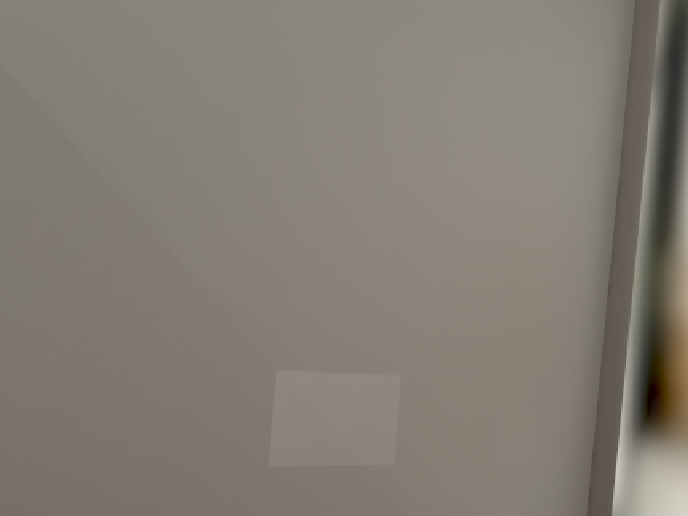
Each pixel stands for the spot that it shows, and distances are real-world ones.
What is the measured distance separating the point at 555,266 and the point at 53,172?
1.83m

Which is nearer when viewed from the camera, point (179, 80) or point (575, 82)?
point (179, 80)

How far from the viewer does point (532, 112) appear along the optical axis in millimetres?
4957

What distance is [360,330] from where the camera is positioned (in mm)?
4599

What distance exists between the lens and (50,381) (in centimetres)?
407

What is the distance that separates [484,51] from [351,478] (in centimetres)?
151

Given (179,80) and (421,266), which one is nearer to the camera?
(179,80)

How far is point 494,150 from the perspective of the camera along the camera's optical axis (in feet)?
16.0

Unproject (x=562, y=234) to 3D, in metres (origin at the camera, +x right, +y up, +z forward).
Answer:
(0.78, 0.08, 5.04)

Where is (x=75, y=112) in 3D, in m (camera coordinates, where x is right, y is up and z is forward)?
(-0.74, 0.40, 4.11)

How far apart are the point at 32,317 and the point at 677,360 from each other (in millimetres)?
2137

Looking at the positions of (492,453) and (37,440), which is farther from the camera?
(492,453)

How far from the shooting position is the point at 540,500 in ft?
16.4

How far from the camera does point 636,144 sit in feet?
16.8

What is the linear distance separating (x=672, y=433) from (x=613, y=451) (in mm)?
329

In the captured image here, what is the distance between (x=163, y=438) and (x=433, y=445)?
3.20 ft

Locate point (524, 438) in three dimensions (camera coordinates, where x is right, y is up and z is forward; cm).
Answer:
(64, -64, 496)

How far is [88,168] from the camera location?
13.6 ft

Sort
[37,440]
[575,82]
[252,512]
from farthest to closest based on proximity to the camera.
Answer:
[575,82] → [252,512] → [37,440]

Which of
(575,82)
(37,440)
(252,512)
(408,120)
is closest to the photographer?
(37,440)

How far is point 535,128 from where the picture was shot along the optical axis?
4.96 m

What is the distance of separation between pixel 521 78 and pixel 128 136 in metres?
1.46

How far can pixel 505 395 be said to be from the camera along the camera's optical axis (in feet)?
16.1
